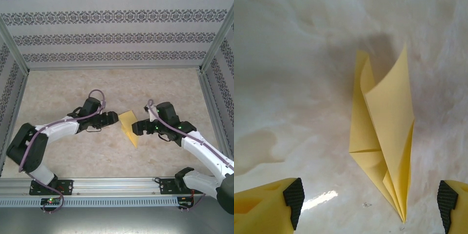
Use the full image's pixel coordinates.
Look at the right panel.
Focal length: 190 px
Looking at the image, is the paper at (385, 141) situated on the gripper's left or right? right
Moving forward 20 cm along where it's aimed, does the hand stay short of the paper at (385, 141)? nope
